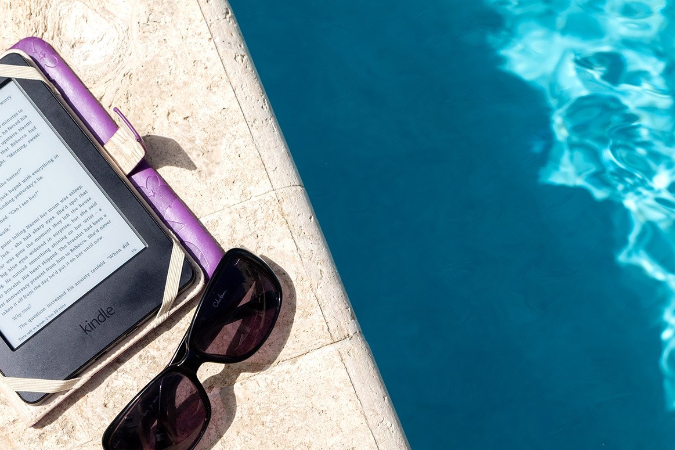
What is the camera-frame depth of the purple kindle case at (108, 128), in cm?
67.9
